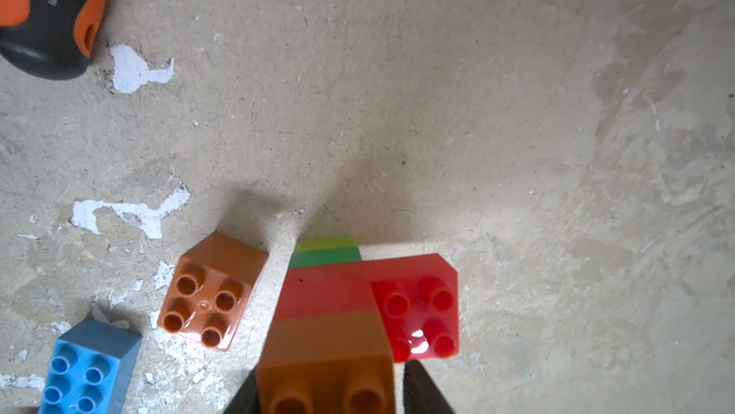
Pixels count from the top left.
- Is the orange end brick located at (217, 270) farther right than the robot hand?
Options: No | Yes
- No
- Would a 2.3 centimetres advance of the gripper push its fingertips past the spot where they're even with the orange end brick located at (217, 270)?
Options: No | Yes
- No
